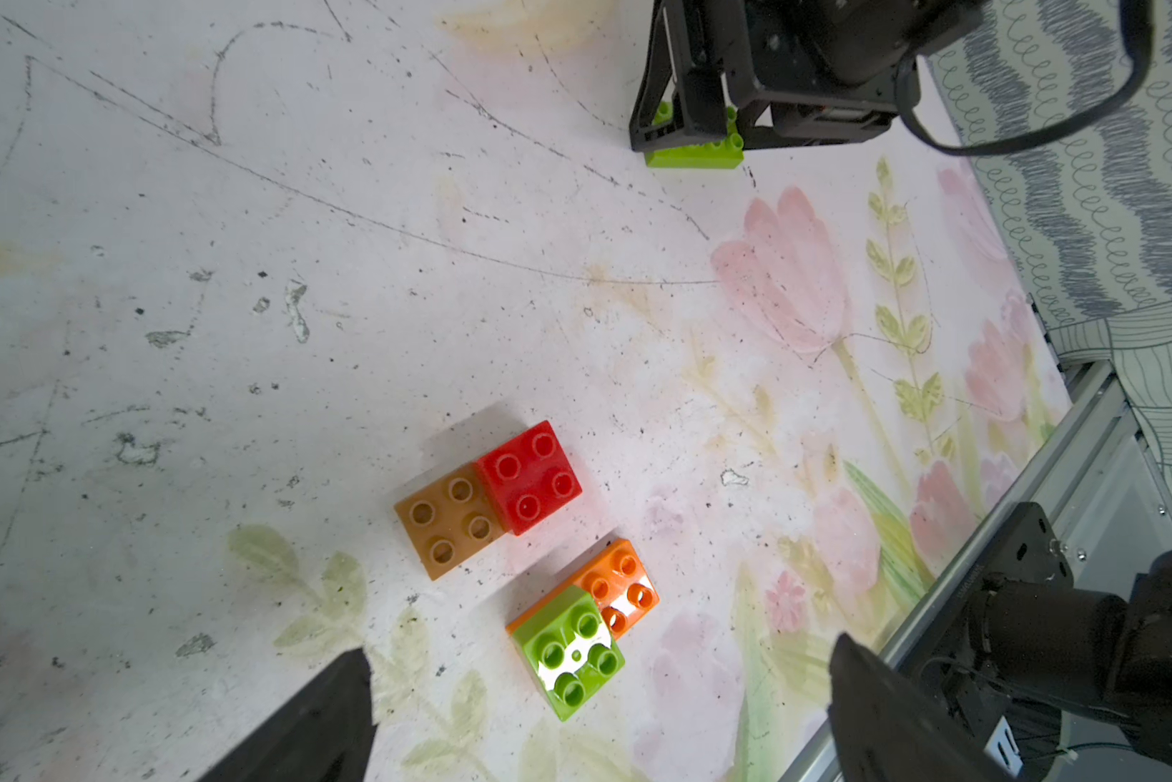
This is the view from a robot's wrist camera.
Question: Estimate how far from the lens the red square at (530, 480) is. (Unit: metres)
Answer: About 0.189 meters.

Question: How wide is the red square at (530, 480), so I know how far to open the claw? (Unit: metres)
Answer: Looks like 0.033 meters.

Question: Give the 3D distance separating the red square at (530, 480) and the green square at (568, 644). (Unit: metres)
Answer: Approximately 0.060 meters.

